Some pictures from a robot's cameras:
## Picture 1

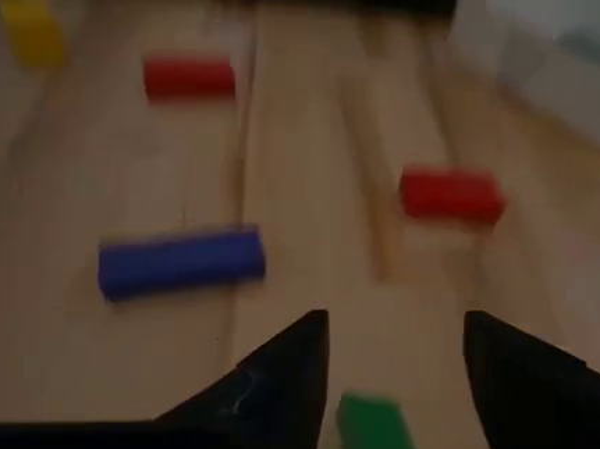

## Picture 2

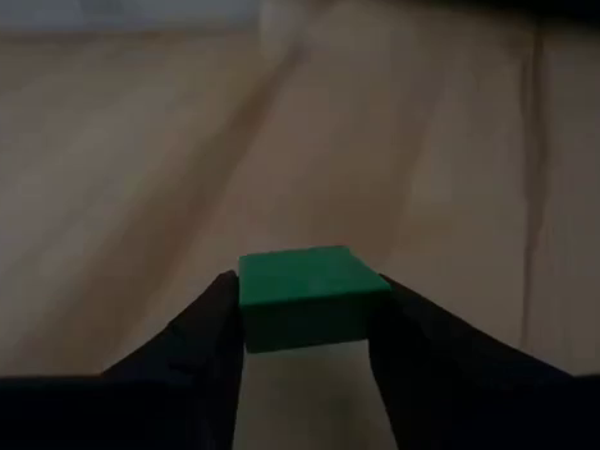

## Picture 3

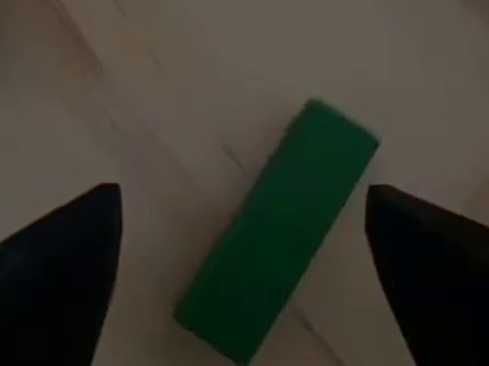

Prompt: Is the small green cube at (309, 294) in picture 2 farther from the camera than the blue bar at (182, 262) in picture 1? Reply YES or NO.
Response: NO

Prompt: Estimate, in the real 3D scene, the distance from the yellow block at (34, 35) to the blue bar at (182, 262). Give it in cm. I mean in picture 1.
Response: approx. 22.8 cm

